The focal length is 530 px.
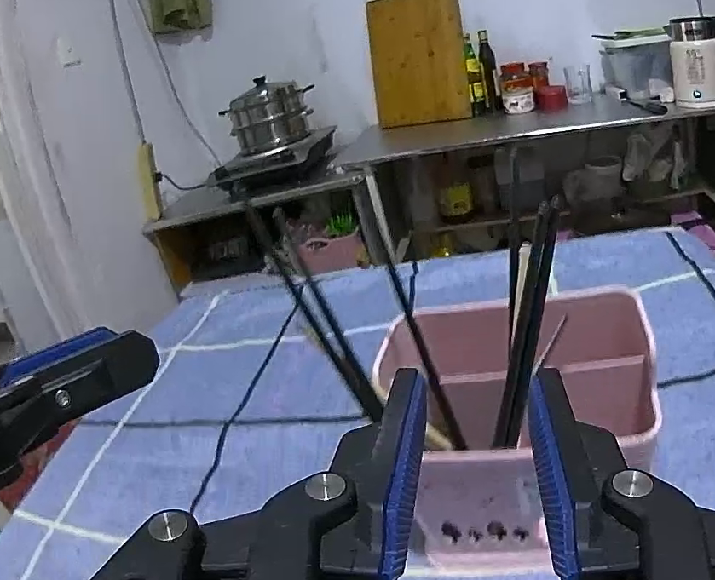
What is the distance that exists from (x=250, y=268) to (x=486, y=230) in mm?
788

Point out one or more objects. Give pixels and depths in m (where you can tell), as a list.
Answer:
- pink holder (527, 483)
- chopsticks (527, 322): 0.201 m

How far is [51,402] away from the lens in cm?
13.7

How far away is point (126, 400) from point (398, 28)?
1418 mm

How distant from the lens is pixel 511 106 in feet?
4.776

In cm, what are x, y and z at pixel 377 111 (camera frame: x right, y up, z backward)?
(5.3, 60.9, -173.6)

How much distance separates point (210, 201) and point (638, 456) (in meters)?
1.510

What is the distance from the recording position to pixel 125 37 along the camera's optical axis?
58.01 inches

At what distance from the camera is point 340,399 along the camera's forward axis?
497mm

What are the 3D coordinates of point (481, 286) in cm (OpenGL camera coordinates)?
(14.5, 0.4, -60.8)

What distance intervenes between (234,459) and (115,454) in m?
0.162

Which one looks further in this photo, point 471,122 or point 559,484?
point 471,122

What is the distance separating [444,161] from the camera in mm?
1621

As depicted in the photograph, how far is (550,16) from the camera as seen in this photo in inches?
56.42

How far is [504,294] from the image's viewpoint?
57.8 cm

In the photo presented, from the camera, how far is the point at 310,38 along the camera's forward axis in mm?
1666

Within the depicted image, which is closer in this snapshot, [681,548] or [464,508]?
[681,548]

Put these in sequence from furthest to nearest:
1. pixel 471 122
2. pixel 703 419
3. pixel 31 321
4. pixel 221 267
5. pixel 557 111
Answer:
1. pixel 31 321
2. pixel 221 267
3. pixel 471 122
4. pixel 557 111
5. pixel 703 419
